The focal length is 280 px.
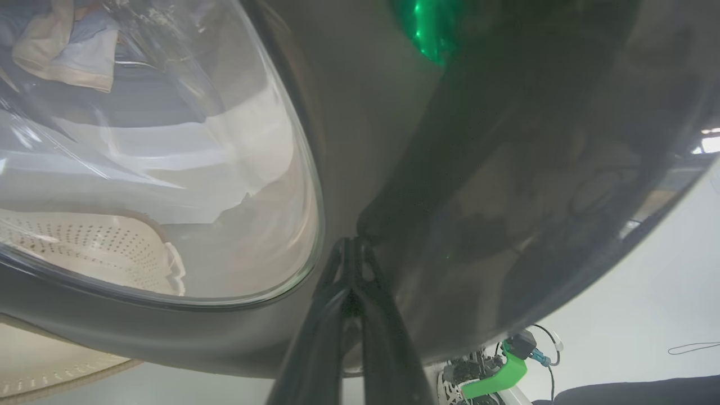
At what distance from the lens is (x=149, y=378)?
17.31 inches

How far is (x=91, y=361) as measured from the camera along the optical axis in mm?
400

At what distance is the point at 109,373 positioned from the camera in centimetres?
40.9
